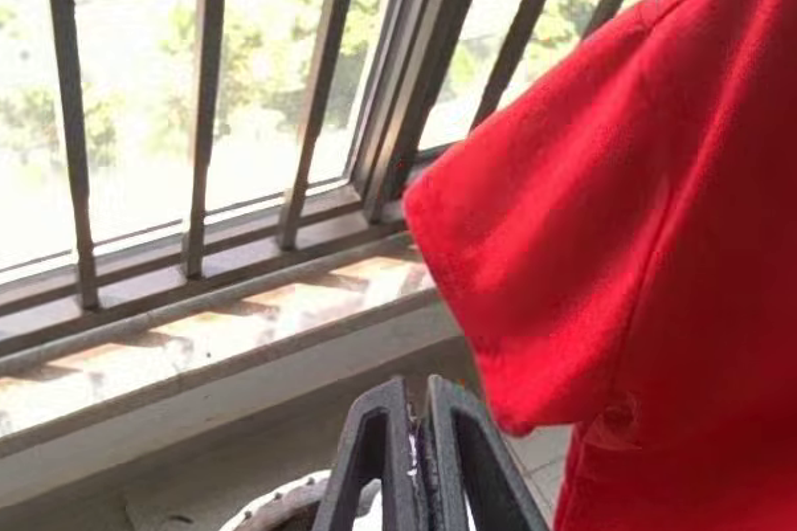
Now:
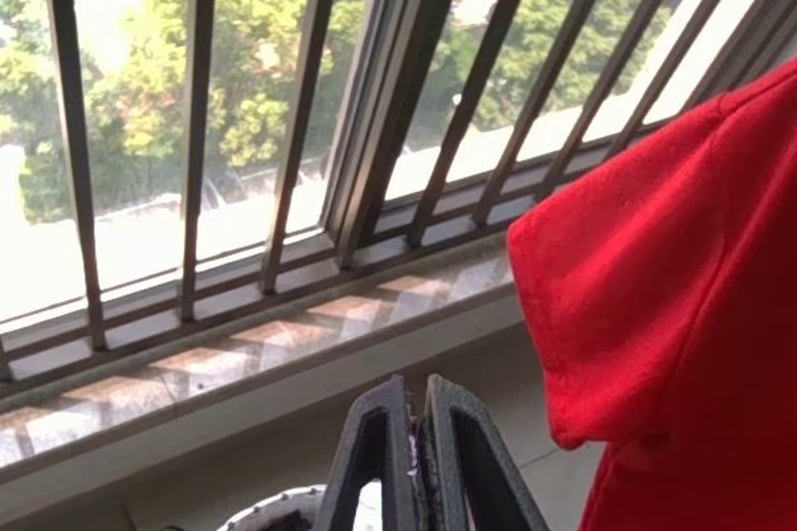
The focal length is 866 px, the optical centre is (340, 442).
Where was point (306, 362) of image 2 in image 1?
[329, 330]
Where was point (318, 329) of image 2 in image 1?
[342, 292]
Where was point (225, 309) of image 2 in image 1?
[238, 265]
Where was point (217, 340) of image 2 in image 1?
[228, 303]
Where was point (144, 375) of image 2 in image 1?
[144, 342]
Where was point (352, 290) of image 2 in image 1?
[382, 249]
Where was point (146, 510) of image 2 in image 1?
[145, 502]
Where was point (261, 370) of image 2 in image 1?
[278, 338]
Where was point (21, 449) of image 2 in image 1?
out of view
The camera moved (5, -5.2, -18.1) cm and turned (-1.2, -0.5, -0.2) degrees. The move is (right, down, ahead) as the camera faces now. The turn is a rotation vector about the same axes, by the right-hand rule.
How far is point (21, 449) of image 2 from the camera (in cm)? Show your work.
Same point in image 1: out of view, so can't triangulate
Depth ≈ 123.1 cm
